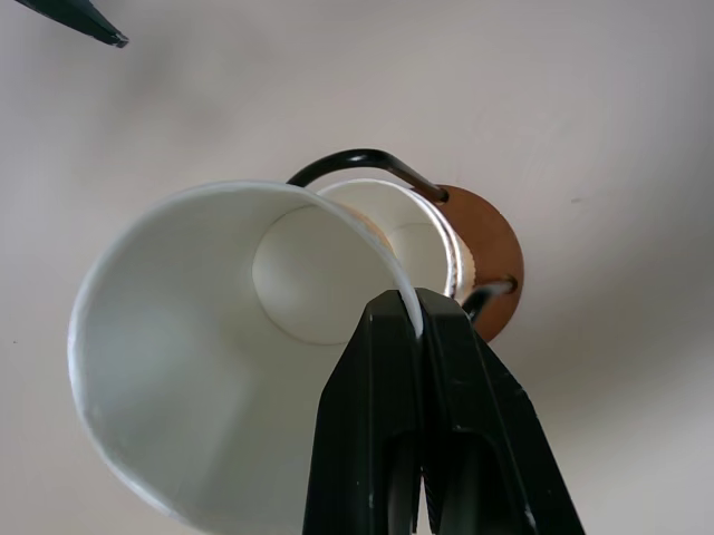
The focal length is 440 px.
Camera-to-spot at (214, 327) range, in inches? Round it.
5

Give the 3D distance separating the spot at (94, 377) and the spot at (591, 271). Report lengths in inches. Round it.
10

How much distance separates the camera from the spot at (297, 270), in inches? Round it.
6

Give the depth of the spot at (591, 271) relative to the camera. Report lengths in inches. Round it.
10

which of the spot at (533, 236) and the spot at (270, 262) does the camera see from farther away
spot at (533, 236)

